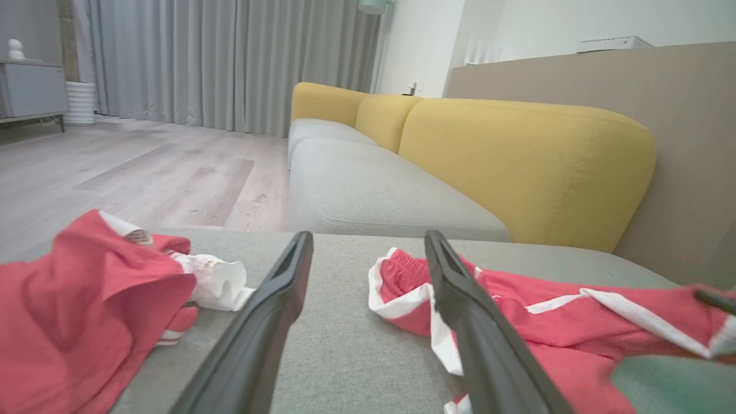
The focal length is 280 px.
Query: Based on this photo, what's the distance between the yellow backrest near <517, 160> and the striped garment near <575, 339> (m)? Answer in a sentence.
Result: I get 0.676 metres.
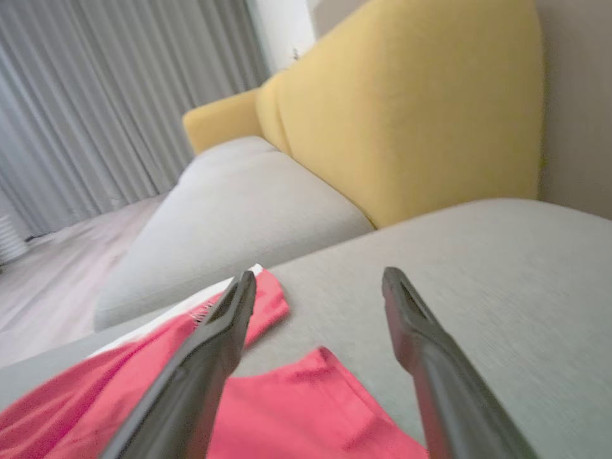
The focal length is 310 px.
Query: Based on this photo, what's the distance between point <141, 83> and the shorts near <288, 407> (m)? Answer in a sentence.
Result: I get 3.673 metres.
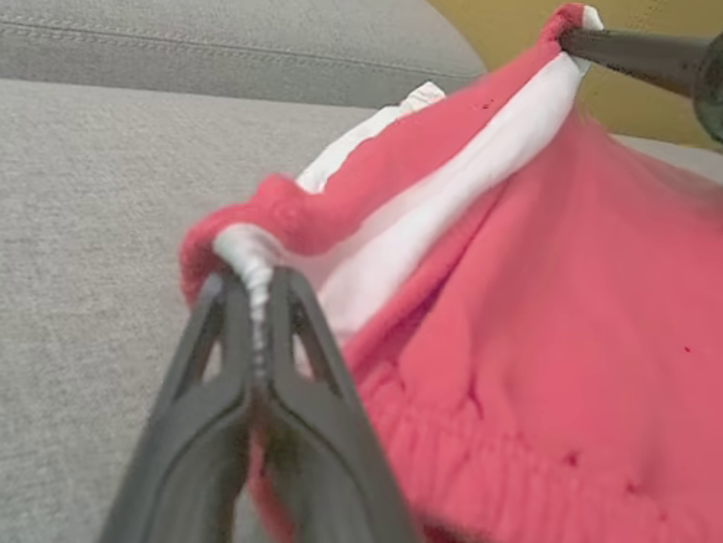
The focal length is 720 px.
Query: Based on this photo, what's the distance between point <638, 104> and point <154, 228> (m)? Answer in a sentence.
Result: I get 0.572 metres.
